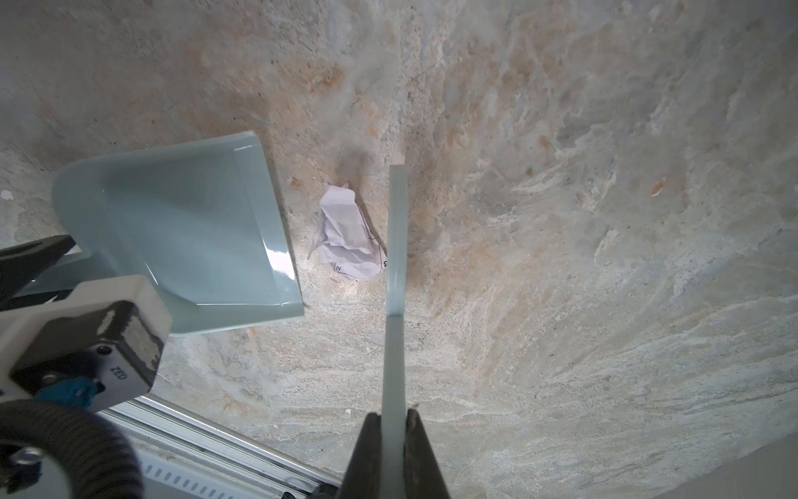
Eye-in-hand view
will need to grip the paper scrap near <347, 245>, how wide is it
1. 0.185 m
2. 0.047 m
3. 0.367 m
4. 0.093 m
2
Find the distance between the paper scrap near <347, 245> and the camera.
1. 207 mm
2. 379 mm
1
